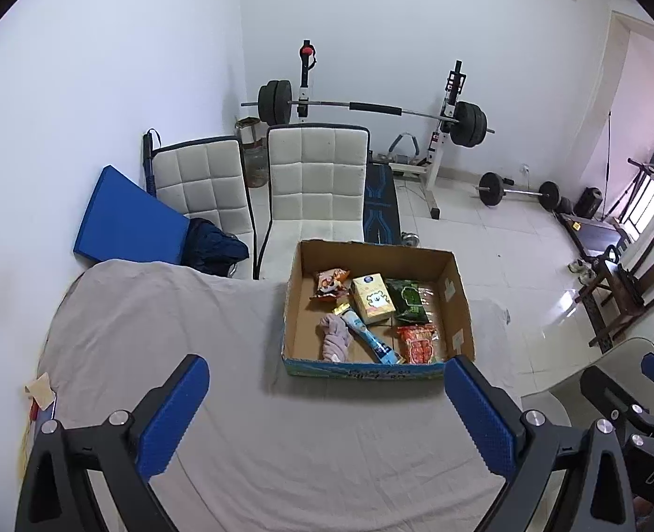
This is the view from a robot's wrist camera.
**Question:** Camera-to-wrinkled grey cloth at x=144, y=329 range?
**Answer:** about 21.1 in

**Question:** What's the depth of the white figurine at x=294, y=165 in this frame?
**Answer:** The camera can't see the white figurine from here.

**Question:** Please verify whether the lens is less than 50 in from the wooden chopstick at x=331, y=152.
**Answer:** I don't see any wooden chopstick in this image.

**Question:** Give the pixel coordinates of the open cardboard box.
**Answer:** x=456, y=300

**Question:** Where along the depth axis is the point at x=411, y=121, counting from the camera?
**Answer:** about 73.7 in

